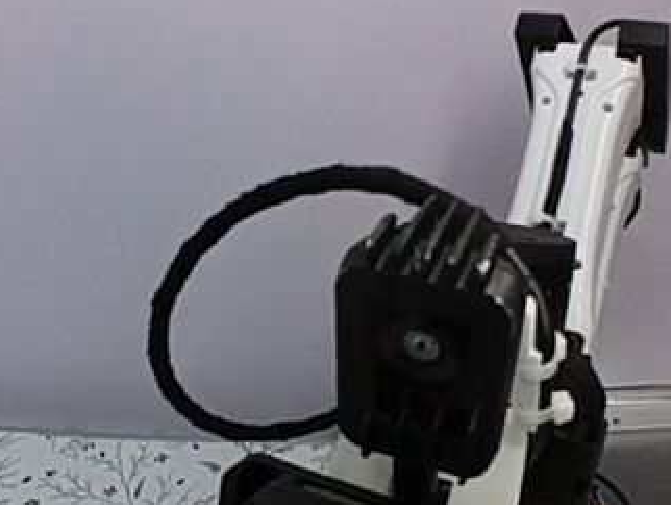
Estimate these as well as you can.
How far is the point at (157,226) beyond the point at (563,253) as seen from the camera? Tell me briefly.

With the point at (563,253) set to zero depth, the point at (157,226) sits at 15.9 inches.

For this image, determine the depth of the point at (236,57). Tell me briefly.

From where the picture was taken, the point at (236,57) is about 22.0 inches away.

How much distance separates the camera from the point at (21,293)? Tell me briefly.

The point at (21,293) sits 26.9 inches from the camera.

